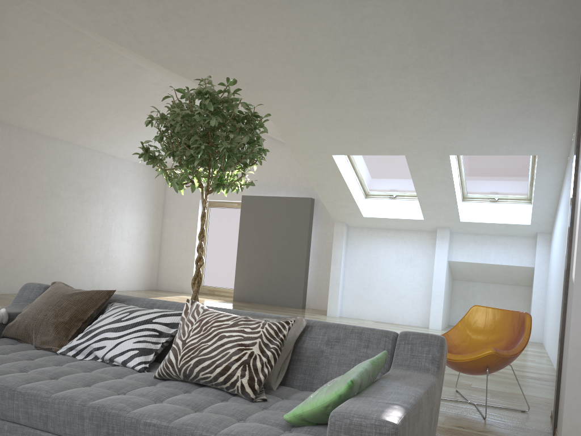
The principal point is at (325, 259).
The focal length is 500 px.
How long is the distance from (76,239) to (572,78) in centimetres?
865

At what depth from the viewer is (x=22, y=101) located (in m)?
7.70

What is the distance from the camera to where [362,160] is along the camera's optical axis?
25.6 feet

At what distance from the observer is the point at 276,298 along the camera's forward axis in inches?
406

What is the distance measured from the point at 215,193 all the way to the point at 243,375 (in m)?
9.80

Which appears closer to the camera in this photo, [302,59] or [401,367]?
[401,367]

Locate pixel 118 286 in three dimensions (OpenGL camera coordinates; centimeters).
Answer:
(-439, -56, -1067)

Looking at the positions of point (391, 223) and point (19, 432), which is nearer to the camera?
point (19, 432)

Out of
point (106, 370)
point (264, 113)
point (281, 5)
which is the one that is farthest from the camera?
point (264, 113)

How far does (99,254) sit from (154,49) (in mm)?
5501

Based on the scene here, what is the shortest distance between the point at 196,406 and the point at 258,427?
318 mm

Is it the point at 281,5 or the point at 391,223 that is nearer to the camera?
the point at 281,5

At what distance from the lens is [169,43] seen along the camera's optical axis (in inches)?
224

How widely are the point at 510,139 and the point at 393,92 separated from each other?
1.54m

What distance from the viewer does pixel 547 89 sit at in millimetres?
5131

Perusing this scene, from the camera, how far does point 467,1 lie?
4393 millimetres

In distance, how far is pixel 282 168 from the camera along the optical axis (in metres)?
10.7

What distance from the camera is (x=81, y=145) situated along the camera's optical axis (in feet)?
31.1

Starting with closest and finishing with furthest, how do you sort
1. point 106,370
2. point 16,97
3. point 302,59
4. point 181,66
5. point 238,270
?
point 106,370 < point 302,59 < point 181,66 < point 16,97 < point 238,270

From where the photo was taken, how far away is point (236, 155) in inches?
113

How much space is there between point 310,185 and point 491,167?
13.8 ft

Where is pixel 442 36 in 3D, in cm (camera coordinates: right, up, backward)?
(111, 213, -479)

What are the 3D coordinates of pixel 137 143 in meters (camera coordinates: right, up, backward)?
(-3.75, 2.31, -10.04)
